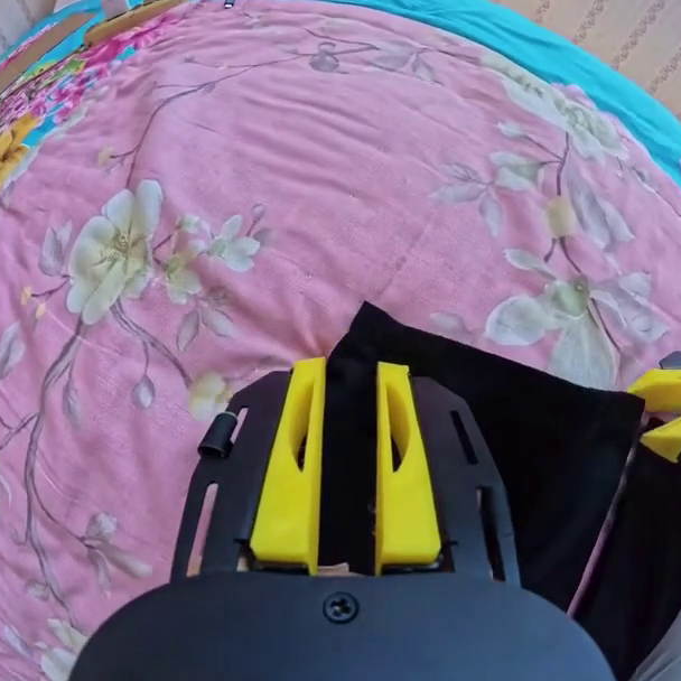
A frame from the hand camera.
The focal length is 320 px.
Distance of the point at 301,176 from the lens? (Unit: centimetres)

The z-distance from the camera to the point at 301,176 is 21.9 cm.

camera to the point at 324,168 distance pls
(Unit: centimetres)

The distance from the camera to the point at 324,168 is 22.2 cm.

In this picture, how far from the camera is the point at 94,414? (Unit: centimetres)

The point at 94,414 appears at a camera distance of 17.0 cm.

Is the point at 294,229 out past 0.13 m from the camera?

Yes.

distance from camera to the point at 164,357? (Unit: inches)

From where the picture was taken, the point at 164,357 is about 7.2 in away.

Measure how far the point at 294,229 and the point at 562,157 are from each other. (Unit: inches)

The real-world distance between the point at 294,229 and the point at 562,157 is approximately 10.6 in.

